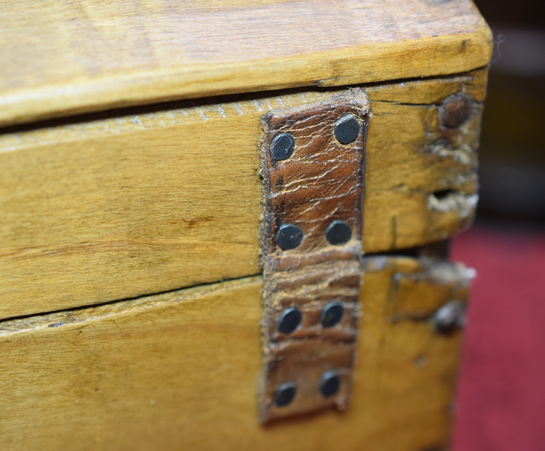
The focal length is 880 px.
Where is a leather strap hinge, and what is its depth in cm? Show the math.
Location: (310, 251)
Endpoints: (302, 412), (321, 102)
Apparent size = sqrt((321 - 302)^2 + (412 - 102)^2) = 311 px
True size: about 7.2 cm
Distance from the camera = focal length * true size / apparent size = 880 * 7.2 / 311 = 20.4 cm
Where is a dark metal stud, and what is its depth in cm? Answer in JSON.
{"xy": [449, 317], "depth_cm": 23.0}
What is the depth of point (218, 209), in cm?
19.5
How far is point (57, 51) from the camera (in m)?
0.18
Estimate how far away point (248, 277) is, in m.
0.21
